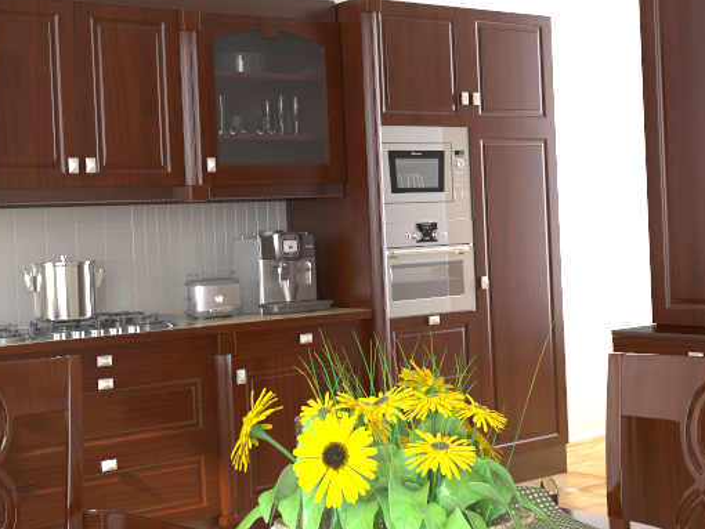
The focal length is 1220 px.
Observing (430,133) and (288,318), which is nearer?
(288,318)

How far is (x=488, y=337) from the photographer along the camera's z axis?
5115 millimetres

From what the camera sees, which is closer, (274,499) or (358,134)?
(274,499)

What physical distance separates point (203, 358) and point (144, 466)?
0.42 m

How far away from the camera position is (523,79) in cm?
523

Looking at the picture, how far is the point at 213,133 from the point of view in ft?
14.7

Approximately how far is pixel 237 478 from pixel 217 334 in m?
0.53

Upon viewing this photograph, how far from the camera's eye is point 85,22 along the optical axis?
4211 millimetres

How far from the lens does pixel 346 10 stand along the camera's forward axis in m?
4.78

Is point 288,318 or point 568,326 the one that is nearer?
point 288,318

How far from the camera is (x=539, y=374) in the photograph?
5.29 meters

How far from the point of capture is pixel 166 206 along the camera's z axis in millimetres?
4897

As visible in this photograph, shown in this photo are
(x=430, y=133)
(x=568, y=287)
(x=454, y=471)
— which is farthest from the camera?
(x=568, y=287)

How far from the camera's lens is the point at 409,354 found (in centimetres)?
487

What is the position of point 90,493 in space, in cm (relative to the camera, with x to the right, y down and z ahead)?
(-86, 75, 410)

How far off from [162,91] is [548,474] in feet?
7.78

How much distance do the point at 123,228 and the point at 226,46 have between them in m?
0.83

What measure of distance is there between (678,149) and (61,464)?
2.20 metres

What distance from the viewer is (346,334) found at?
4.69m

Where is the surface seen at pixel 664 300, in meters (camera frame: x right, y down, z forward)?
(0.94, 0.11, 3.62)

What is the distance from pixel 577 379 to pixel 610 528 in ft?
15.8

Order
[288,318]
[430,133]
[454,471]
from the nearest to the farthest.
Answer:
[454,471]
[288,318]
[430,133]

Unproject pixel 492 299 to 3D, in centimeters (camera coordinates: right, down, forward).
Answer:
(59, 15, 513)
